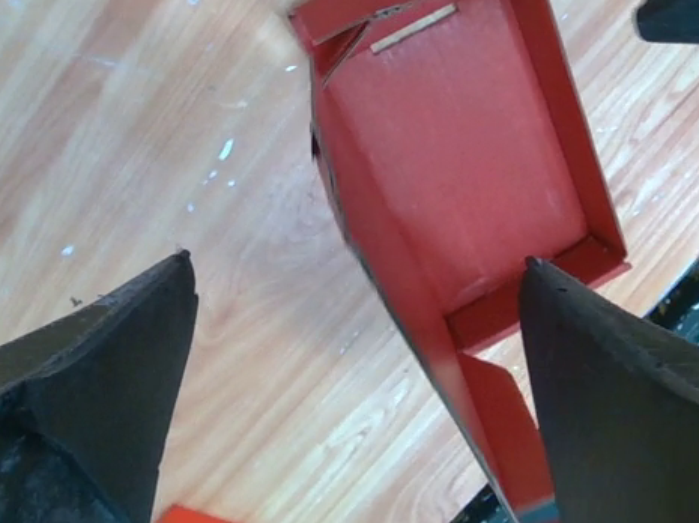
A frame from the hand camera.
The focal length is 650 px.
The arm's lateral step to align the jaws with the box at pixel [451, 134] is 0.04 meters to the right.
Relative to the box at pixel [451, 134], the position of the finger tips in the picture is lower.
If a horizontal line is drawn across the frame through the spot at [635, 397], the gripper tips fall above it.
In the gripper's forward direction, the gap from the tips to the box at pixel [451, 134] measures 0.10 meters.
